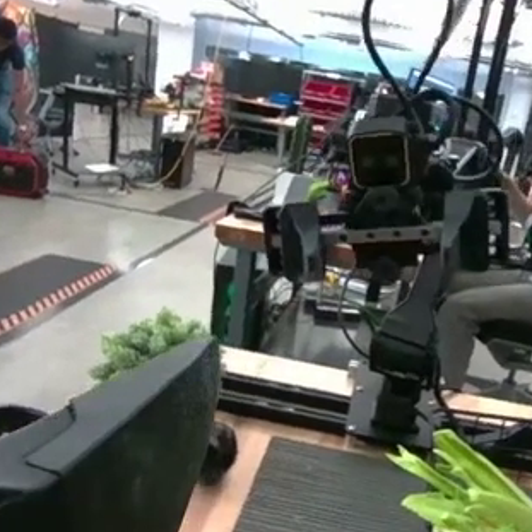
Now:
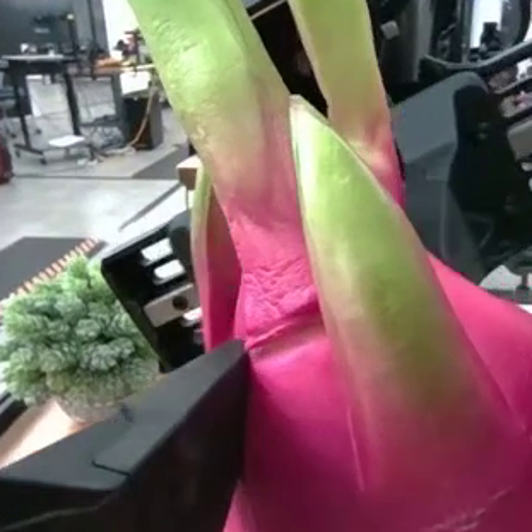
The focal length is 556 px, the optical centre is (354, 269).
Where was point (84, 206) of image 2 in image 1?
[108, 233]
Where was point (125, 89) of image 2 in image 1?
[165, 130]
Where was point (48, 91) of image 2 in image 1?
[92, 117]
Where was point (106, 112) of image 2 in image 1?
[143, 146]
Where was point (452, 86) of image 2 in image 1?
moved
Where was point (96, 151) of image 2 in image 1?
[127, 182]
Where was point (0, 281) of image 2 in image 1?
[21, 292]
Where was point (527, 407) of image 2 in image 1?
moved
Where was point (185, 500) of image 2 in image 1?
on the gripper
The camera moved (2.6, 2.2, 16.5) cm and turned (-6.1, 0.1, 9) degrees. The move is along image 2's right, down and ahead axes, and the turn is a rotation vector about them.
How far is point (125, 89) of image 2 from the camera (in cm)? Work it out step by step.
Same point in image 1: (165, 130)
Lens distortion: small
With the camera's turn undone = (165, 130) rotated by (6.1, -0.1, -9) degrees = (133, 98)
Disparity in y = 98 - 89 = 9 px, too small to triangulate
Depth by eye: about 519.9 cm
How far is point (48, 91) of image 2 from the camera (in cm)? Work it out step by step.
Same point in image 1: (92, 117)
Lens distortion: small
With the camera's turn undone = (92, 117) rotated by (6.1, -0.1, -9) degrees = (57, 96)
Disparity in x = 57 - 48 = 9 px, too small to triangulate
Depth by eye: about 504.7 cm
